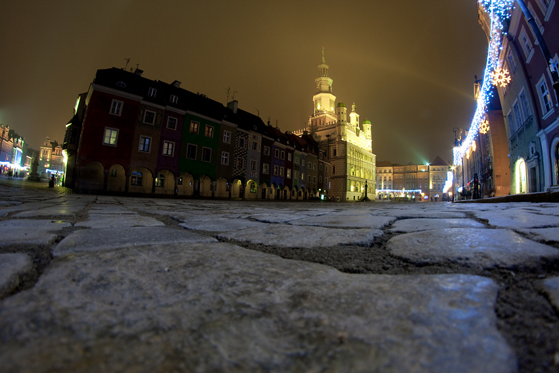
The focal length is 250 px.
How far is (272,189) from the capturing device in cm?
3209

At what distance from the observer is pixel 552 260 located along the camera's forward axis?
92 centimetres

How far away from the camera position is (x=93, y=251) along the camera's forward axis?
1089 mm

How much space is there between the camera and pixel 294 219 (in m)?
3.06

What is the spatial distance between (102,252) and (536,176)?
17989 millimetres

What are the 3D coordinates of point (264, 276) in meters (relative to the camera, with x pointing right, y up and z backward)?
(-0.05, -0.31, -0.86)

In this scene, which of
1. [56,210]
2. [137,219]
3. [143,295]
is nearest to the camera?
[143,295]

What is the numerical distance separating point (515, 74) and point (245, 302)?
20257 mm

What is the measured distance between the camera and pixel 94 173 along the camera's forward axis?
57.8 ft

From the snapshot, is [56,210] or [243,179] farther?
[243,179]

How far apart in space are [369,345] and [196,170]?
23.6 metres

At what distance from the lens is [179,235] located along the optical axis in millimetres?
1611

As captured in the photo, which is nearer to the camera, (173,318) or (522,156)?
(173,318)

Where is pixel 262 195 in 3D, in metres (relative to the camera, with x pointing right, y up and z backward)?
(-2.06, -1.13, -30.52)

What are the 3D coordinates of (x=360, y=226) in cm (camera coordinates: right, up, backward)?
(71, -35, -218)

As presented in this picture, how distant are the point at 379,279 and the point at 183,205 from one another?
672cm

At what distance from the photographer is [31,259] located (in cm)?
98

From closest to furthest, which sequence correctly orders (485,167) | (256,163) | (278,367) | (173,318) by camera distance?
(278,367), (173,318), (485,167), (256,163)

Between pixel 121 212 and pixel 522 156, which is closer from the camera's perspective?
pixel 121 212

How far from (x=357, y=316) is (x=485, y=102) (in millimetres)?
21620

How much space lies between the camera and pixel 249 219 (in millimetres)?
3127

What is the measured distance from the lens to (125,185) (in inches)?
720

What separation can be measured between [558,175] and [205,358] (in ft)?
52.2
